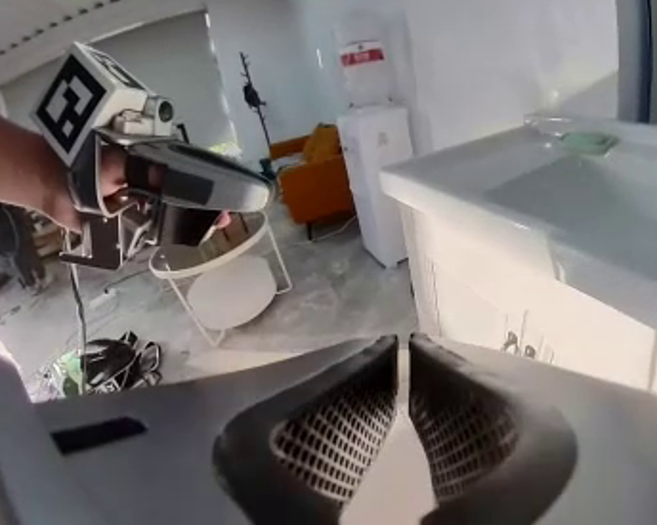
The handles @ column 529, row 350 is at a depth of 14.1 in.
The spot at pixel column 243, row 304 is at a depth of 57.0 in.
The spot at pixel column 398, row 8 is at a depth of 36.7 in.
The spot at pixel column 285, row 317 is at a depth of 58.4 in.
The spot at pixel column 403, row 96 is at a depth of 46.2 in.
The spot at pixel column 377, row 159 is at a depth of 49.5 in.
